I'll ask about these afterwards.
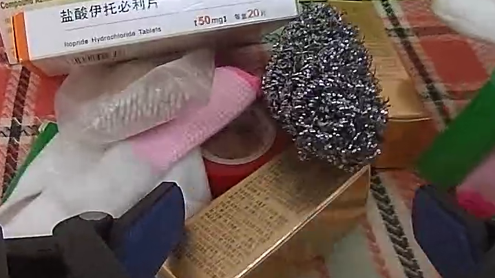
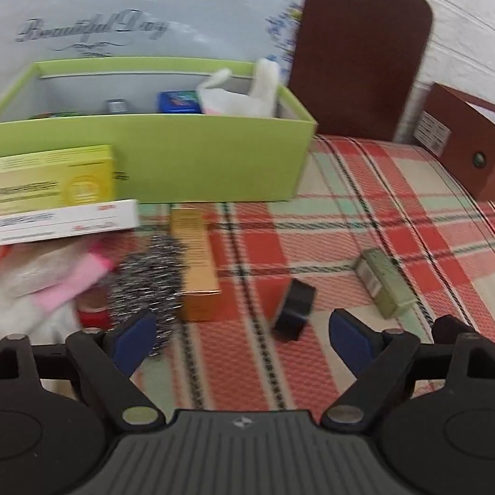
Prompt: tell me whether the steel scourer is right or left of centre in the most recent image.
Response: left

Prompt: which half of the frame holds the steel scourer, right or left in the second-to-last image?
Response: right

